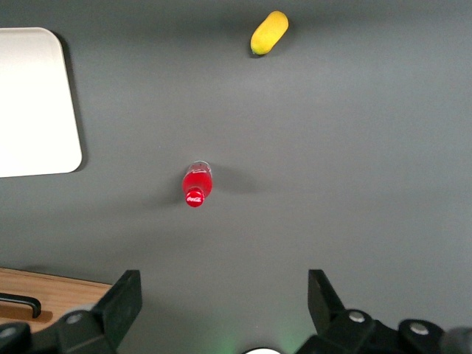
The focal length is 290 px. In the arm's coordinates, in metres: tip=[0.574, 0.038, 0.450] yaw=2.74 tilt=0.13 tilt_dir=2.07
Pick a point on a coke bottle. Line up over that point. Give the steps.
Coke bottle: pixel (197, 184)
Going straight down, the gripper lands at: (213, 158)
Gap right in the image ≈ -0.028 m
Gap up in the image ≈ -0.019 m
Image right, in the arm's axes = (cos(yaw), sin(yaw)) = (cos(2.74), sin(2.74)) = (-0.920, 0.391)
Image up, in the arm's axes = (-sin(yaw), cos(yaw)) = (-0.391, -0.920)
Move = gap right × image right + gap up × image up = -0.028 × (-0.920, 0.391) + (-0.019) × (-0.391, -0.920) = (0.033, 0.007) m
New position = tip + move = (0.574, 0.038) + (0.033, 0.007) = (0.607, 0.045) m
Length of the move = √(0.033² + 0.007²) = 0.034 m
Already lined up (within 0.02 m)? 0.034 ≥ 0.02, so no
